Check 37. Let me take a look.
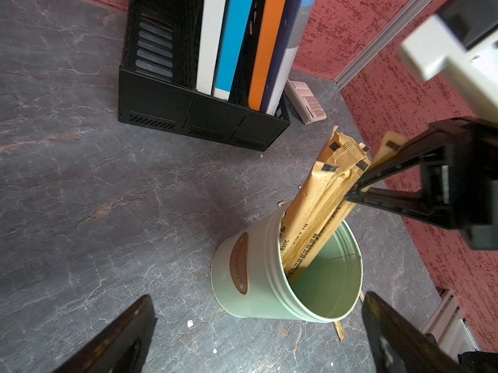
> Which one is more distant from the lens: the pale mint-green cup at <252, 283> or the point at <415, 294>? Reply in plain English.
It's the point at <415, 294>.
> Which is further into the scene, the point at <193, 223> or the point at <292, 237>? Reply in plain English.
I think the point at <193, 223>.
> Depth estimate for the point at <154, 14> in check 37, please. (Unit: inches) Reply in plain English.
Depth: 16.0 in.
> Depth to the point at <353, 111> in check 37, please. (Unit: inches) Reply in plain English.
I'd say 30.6 in.
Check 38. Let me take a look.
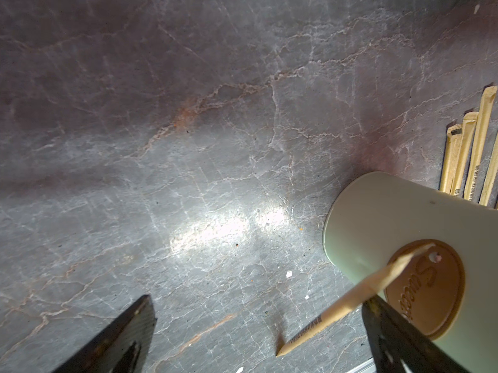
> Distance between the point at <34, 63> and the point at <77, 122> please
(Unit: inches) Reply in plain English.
About 1.1 in apart.
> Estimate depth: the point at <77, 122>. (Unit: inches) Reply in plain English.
Around 4.6 in.
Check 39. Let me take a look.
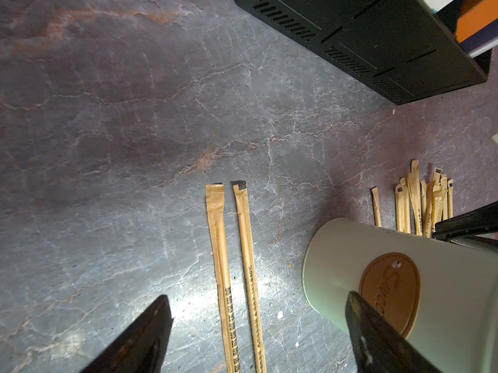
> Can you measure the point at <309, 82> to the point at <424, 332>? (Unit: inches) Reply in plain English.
About 8.3 in.
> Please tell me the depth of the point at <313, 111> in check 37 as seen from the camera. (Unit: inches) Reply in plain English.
21.8 in, roughly.
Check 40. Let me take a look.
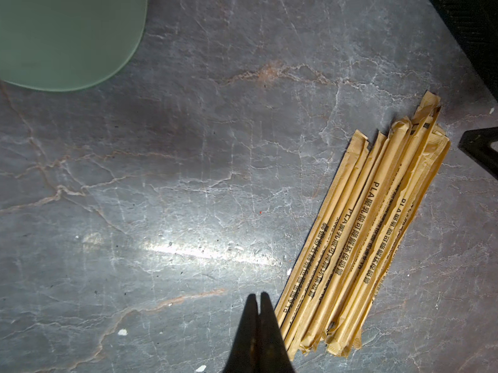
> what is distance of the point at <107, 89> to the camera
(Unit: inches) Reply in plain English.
Roughly 5.0 in from the viewpoint.
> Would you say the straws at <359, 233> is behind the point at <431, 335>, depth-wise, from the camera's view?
No.
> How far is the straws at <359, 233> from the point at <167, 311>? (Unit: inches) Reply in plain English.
About 7.1 in.
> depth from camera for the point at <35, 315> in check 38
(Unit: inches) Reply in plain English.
It's about 5.6 in away.
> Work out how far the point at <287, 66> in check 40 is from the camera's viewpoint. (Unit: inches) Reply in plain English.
I'd estimate 6.0 in.
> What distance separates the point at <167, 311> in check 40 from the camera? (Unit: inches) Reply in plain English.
6.8 in.
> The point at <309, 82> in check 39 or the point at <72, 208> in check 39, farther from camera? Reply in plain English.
I think the point at <309, 82> in check 39.
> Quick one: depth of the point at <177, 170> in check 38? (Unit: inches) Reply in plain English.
Roughly 5.5 in.
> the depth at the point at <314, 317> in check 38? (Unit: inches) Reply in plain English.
The depth is 9.4 in.
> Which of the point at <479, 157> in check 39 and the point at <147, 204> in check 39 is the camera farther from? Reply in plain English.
I think the point at <479, 157> in check 39.
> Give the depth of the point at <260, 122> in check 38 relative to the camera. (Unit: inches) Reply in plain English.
It's about 5.8 in away.
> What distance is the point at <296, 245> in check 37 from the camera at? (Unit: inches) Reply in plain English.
The point at <296, 245> in check 37 sits about 7.9 in away.
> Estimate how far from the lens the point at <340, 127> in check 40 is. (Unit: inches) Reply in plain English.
It's roughly 7.0 in from the lens.
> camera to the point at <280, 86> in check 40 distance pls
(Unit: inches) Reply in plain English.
Approximately 6.1 in.
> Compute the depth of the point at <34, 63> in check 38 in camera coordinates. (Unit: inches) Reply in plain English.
That's 4.1 in.
